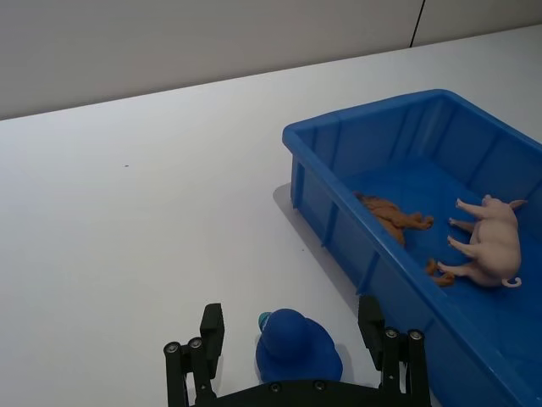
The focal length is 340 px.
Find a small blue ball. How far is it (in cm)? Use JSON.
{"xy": [296, 348], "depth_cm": 16.7}
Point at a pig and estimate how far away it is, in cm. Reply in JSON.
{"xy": [491, 242], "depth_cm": 23.2}
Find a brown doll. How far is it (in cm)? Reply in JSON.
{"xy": [389, 216], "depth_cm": 23.5}
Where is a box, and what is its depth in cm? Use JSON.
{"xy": [364, 114], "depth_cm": 27.1}
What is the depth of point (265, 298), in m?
0.23
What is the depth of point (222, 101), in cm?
41.3
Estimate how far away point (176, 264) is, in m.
0.25
